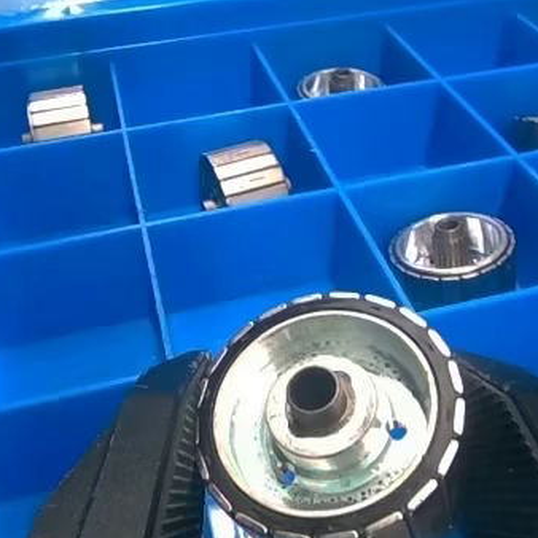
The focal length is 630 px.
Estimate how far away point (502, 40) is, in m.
0.252
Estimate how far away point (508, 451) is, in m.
0.074
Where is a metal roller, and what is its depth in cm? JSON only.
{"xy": [331, 430], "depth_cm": 8.0}
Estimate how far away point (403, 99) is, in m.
0.209
